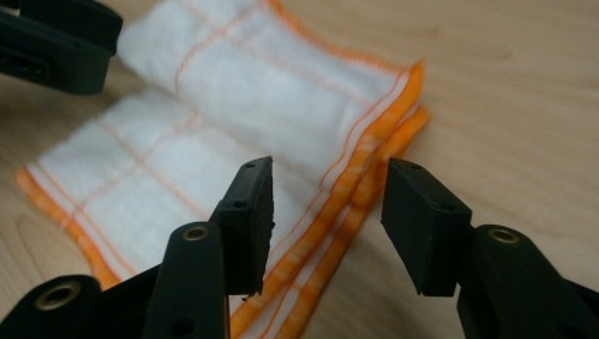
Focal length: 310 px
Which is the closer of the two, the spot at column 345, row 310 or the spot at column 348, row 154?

The spot at column 345, row 310.

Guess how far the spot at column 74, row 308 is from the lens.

~2.0 in.

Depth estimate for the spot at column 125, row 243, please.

~5.5 in.

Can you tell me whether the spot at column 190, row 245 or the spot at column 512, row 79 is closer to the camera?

The spot at column 190, row 245.

